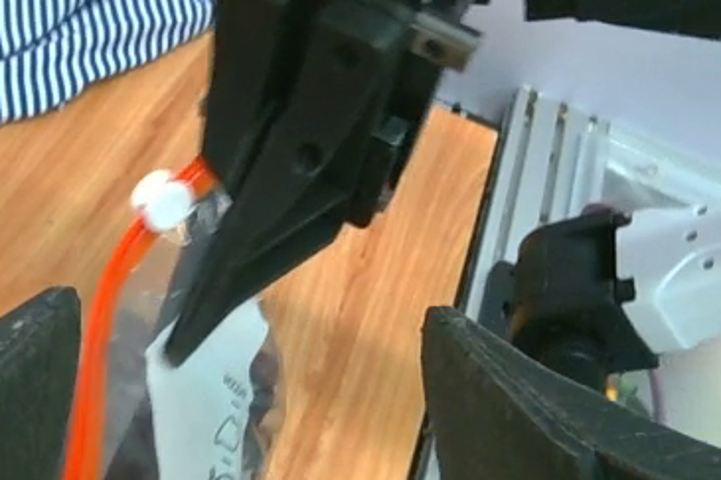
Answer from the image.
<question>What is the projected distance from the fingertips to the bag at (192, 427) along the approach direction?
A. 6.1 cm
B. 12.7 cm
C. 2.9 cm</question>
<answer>C</answer>
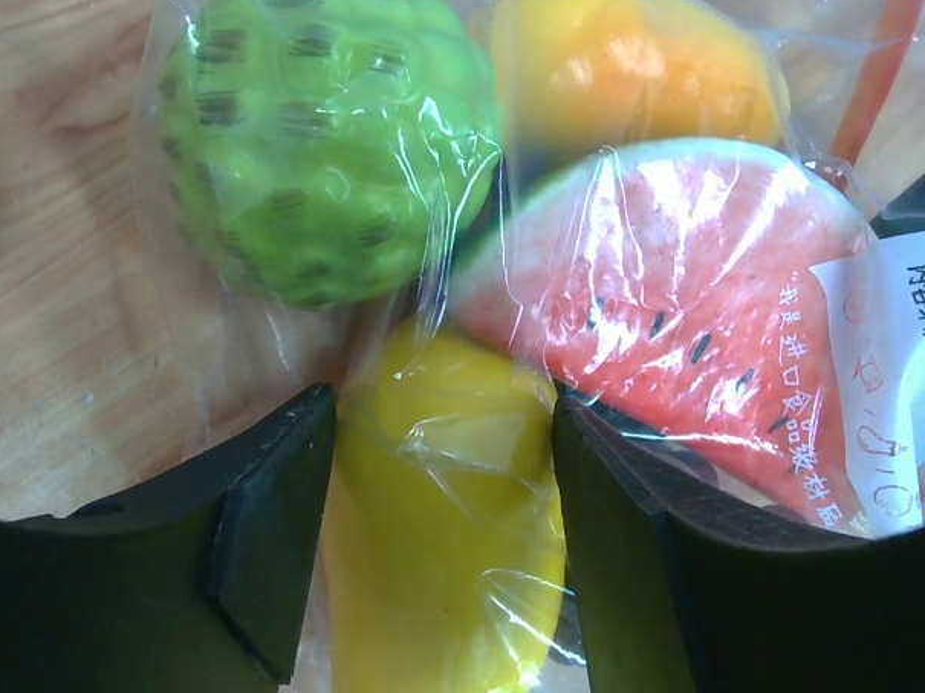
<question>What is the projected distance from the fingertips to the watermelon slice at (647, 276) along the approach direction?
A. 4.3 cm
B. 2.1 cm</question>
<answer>B</answer>
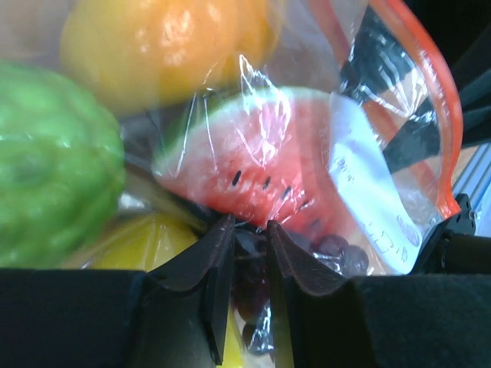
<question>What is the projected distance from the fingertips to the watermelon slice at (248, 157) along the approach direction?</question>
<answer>1.3 cm.</answer>
